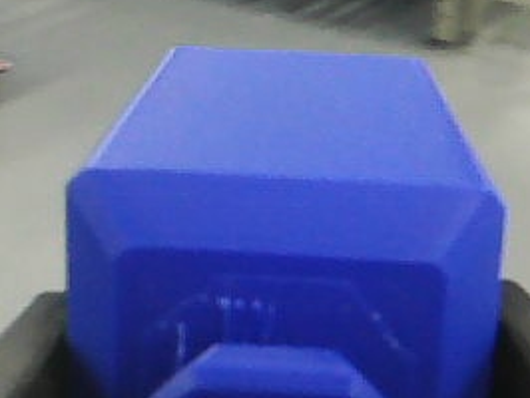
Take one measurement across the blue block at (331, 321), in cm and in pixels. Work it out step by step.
Actual size ~ 4.8 cm
Edges: (67, 310), (499, 329)
Size in the image = sqrt((499 - 67)**2 + (329 - 310)**2) = 432 px
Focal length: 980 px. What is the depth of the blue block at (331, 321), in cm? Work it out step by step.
Distance = focal length * actual size / size in the image = 980 * 4.8 / 432 = 10.9 cm
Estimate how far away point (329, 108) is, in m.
0.14
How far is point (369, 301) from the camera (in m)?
0.10
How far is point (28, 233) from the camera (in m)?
2.03
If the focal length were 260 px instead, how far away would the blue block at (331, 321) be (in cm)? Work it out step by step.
Distance = focal length * actual size / size in the image = 260 * 4.8 / 432 = 2.9 cm
